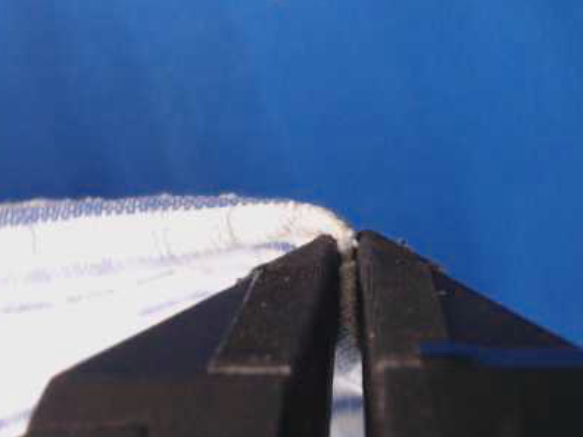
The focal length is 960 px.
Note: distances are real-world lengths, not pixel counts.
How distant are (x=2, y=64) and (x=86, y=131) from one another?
3.2 centimetres

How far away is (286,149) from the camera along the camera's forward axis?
10.78 inches

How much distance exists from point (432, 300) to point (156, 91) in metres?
0.185

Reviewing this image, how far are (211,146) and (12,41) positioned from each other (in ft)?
0.217

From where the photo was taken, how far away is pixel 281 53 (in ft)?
0.922

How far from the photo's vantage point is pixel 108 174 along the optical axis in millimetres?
273

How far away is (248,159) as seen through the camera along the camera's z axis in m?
0.273

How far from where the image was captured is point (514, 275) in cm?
26.2

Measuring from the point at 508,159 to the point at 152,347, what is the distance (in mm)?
195

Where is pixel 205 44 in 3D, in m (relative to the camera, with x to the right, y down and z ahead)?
(-0.025, -0.051, 0.282)

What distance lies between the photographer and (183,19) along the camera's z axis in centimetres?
28.4

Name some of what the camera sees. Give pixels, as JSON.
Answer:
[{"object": "towel", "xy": [52, 312]}]

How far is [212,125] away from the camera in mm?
276

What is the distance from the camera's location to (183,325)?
10.2cm

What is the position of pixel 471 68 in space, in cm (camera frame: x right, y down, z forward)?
(5.3, -4.4, 27.8)
